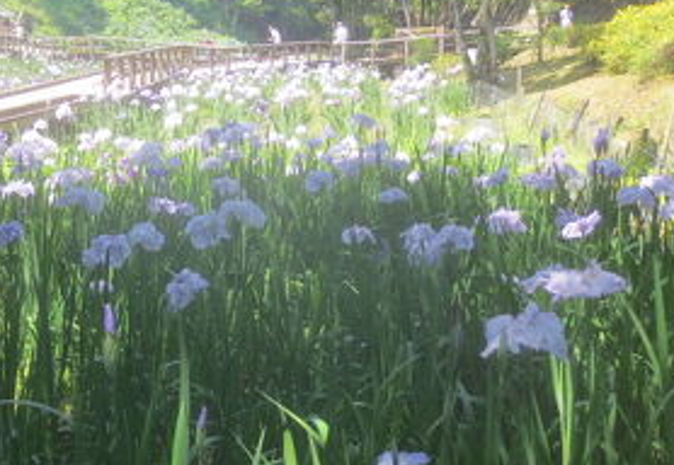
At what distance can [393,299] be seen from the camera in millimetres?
2616

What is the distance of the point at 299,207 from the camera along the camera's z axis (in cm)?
373

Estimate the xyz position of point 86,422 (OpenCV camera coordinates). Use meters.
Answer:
(-0.50, 0.38, 1.79)

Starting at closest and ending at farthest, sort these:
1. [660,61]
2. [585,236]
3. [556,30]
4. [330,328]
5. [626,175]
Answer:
[330,328]
[585,236]
[626,175]
[660,61]
[556,30]

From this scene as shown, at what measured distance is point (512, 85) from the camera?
67.2 ft

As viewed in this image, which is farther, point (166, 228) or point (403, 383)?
point (166, 228)

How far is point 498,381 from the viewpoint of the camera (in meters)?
1.76

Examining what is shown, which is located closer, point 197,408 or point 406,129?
point 197,408

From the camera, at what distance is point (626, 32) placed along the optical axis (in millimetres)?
18294

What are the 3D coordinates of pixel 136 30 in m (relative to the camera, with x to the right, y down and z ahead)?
(-11.16, -11.38, 50.29)

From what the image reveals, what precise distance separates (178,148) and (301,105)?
3.12 m

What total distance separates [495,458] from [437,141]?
307 cm

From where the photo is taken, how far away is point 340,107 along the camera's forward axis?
282 inches

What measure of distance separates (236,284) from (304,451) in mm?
761

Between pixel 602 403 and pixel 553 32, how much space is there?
24605 millimetres

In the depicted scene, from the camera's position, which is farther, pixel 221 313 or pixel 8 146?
pixel 8 146

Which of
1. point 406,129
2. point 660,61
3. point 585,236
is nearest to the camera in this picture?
point 585,236

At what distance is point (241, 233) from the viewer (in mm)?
2811

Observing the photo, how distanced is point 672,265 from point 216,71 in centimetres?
897

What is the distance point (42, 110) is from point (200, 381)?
8.32 meters

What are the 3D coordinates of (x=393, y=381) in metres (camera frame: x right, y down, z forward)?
(0.11, 0.32, 2.10)

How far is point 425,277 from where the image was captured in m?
2.59

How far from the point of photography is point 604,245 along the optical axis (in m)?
3.19
